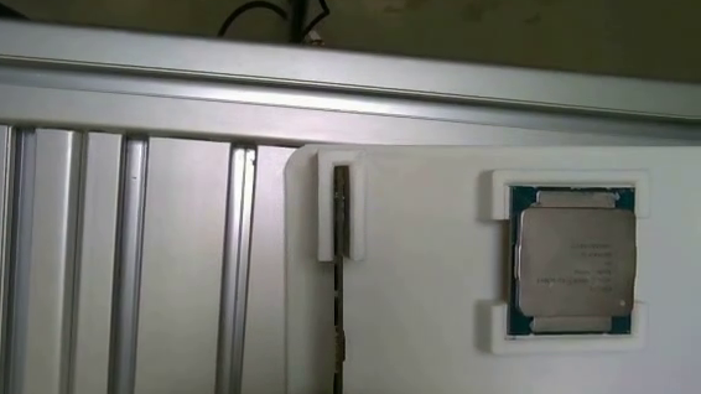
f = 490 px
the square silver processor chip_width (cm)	4.2
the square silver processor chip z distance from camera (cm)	16.5
